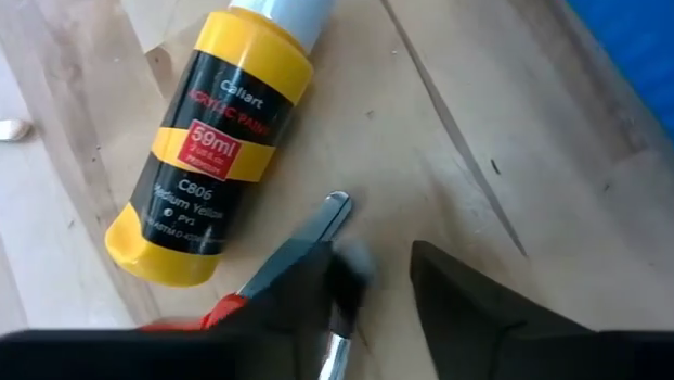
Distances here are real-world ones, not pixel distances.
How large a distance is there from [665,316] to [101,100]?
19.5 cm

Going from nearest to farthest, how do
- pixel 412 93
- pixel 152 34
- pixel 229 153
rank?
pixel 229 153 < pixel 412 93 < pixel 152 34

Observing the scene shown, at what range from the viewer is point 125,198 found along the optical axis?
0.13 m

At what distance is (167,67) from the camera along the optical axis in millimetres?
129

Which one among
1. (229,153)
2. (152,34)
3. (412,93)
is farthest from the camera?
(152,34)

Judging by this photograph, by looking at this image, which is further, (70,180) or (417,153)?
(70,180)

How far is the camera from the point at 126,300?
0.416 feet

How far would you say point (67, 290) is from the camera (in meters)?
0.13

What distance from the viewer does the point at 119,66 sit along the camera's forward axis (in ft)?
0.44

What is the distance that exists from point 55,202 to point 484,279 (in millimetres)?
154

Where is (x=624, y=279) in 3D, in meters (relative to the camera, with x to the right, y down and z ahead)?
(0.080, 0.025, 0.095)

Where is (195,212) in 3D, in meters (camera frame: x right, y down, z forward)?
(-0.036, 0.006, 0.090)

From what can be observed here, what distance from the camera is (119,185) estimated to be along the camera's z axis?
130mm

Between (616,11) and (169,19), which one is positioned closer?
(616,11)

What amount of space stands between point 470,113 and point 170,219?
9.0 centimetres

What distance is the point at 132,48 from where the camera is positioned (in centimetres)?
13.2

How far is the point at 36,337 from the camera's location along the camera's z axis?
3.5cm

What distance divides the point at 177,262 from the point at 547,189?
0.10 m

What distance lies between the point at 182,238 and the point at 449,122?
0.271 ft

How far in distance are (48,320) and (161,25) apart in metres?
0.12

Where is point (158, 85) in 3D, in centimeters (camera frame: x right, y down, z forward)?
(-6.5, -3.8, 12.9)

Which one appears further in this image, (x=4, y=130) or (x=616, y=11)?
(x=4, y=130)

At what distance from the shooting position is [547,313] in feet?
0.21
